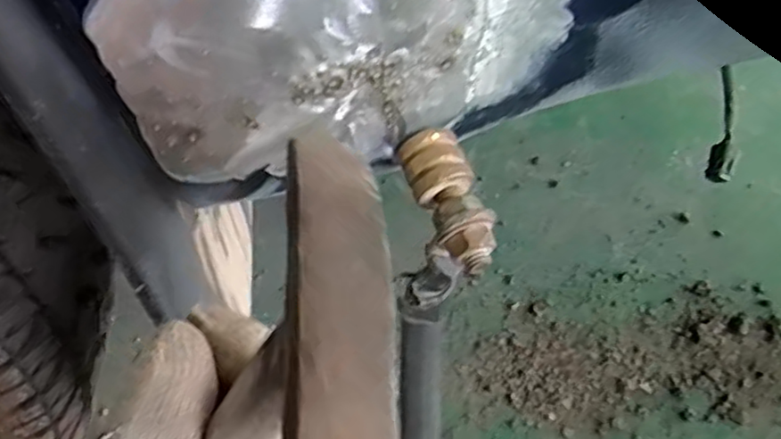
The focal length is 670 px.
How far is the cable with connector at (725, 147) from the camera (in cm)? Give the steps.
Endpoints: (730, 65), (712, 182)
Physical size ~ 9.7 cm
Apparent size = sqrt((730 - 712)**2 + (182 - 65)**2) = 118 px
Depth = focal length * physical size / apparent size = 670 * 9.7 / 118 = 55.1 cm
